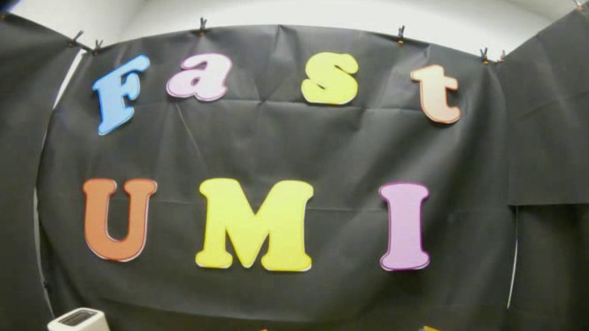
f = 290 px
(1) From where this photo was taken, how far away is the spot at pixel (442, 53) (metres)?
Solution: 0.972 metres
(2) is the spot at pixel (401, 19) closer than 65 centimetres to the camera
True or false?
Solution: false
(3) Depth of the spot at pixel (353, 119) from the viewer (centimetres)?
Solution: 90.5 centimetres
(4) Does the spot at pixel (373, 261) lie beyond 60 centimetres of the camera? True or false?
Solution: true
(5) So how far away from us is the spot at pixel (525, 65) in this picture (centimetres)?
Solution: 75.2 centimetres
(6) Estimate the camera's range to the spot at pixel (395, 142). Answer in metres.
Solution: 0.871 metres
